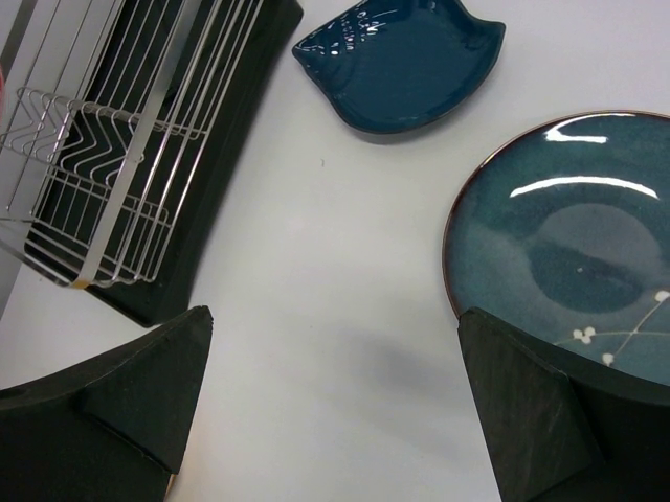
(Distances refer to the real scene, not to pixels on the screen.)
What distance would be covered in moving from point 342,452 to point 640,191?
319 mm

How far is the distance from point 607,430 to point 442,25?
0.396m

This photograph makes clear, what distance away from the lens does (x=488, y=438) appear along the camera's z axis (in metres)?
0.123

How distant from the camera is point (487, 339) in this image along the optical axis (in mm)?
122

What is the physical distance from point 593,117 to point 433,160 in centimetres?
12.9

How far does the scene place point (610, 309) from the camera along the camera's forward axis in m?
0.295

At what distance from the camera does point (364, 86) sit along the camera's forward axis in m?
0.407

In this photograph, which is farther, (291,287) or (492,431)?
(291,287)

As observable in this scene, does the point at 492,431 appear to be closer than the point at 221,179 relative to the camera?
Yes

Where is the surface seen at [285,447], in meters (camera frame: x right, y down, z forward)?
(-0.055, 0.182, 0.390)

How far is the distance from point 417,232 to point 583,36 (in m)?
0.216

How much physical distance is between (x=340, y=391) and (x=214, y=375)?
0.497 ft

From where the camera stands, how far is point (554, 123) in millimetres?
319

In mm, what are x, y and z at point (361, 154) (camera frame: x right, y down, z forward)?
(19, -103, 415)

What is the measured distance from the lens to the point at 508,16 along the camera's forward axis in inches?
14.82

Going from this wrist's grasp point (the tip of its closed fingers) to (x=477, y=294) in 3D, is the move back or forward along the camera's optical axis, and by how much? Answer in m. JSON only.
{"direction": "forward", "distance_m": 0.174}

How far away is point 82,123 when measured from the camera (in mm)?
547

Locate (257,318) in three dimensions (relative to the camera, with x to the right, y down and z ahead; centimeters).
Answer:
(-9.0, 6.5, 43.2)

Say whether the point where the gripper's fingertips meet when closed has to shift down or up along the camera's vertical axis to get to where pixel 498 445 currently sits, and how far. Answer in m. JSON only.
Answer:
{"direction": "down", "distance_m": 0.031}

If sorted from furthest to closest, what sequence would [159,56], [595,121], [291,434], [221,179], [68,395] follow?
1. [159,56]
2. [221,179]
3. [291,434]
4. [595,121]
5. [68,395]

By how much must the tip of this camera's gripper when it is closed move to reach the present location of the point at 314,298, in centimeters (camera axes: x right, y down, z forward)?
(-2.5, 2.0, 25.8)

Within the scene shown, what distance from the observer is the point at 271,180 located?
45.9 cm

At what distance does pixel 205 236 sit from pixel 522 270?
341 mm

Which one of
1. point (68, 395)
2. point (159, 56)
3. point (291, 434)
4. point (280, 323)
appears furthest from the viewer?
point (159, 56)

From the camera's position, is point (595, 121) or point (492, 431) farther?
point (595, 121)

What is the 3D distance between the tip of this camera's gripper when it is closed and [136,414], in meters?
0.073

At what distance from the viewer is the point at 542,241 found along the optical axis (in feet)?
1.055
